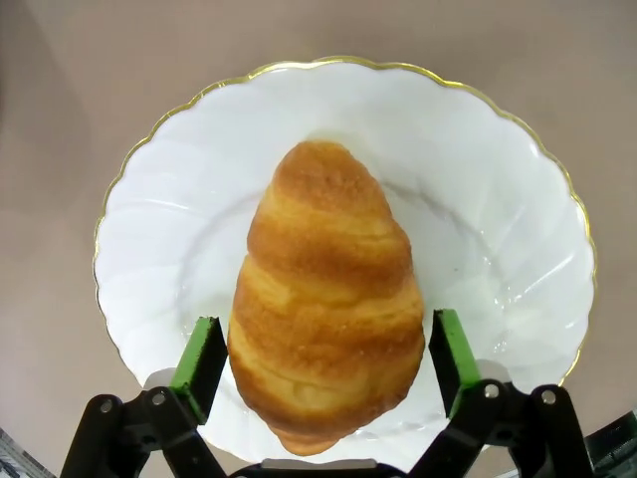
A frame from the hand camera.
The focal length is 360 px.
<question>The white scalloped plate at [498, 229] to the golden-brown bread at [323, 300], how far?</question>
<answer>roughly 0.064 metres</answer>
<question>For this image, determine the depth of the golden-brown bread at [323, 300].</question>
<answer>roughly 0.096 metres</answer>
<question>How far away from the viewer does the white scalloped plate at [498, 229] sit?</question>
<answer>roughly 0.111 metres</answer>
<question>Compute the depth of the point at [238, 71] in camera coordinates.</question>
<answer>roughly 0.110 metres</answer>
